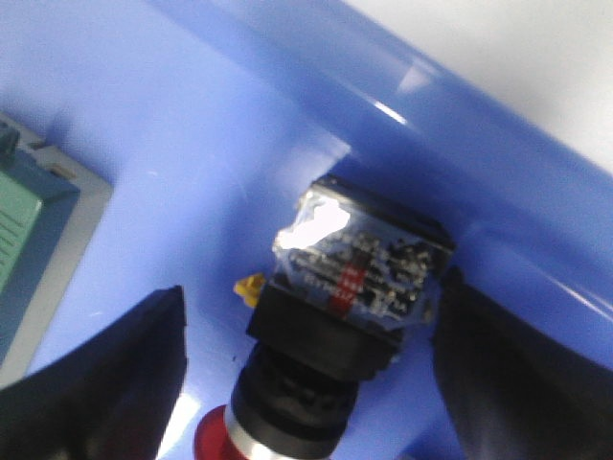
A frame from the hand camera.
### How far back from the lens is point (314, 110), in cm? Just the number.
12.6

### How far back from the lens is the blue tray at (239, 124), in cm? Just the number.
13.5

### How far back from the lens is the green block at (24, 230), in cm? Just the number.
12.1

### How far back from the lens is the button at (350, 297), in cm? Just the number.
10.8

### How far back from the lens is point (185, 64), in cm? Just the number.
13.5

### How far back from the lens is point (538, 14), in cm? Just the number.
12.0

